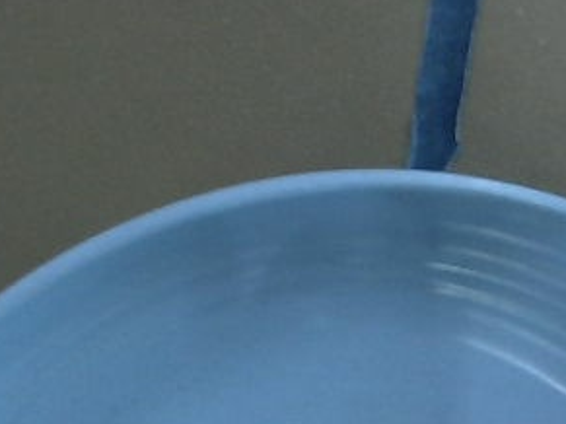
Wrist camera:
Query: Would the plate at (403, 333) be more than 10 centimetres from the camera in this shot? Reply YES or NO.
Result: YES
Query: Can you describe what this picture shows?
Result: It is a close-up of part of a round, shiny blue dish with ridges inside, on a plain grey-brown surface with a darker blue strip running up from behind its rim.
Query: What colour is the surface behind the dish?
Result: The surface is a dull grey-brown.
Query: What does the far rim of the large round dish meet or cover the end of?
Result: A strip of tape
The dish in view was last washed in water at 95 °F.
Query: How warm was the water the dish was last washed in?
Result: 95 °F
